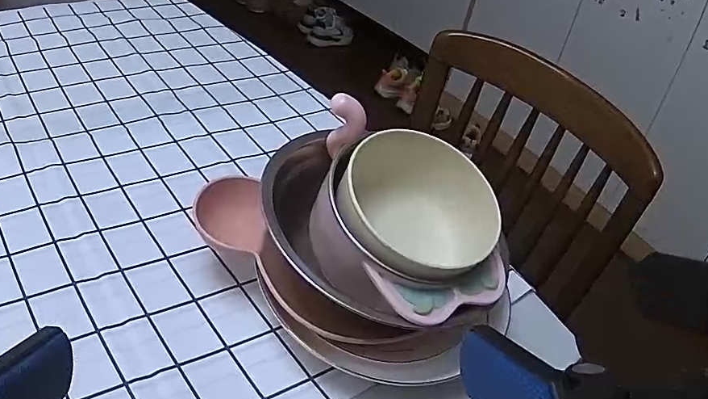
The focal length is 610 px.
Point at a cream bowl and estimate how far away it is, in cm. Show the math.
Pixel: (415, 200)
Edge pixels: (352, 152), (485, 259)
Apparent size = √((485 - 352)² + (259 - 152)²) = 171 px
Physical size ≈ 11.1 cm
Distance = focal length × physical size / apparent size = 610 × 11.1 / 171 = 39.6 cm
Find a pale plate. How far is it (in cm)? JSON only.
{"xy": [442, 368], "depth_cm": 37.9}
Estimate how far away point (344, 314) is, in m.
0.37
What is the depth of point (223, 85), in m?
0.70
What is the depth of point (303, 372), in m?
0.40
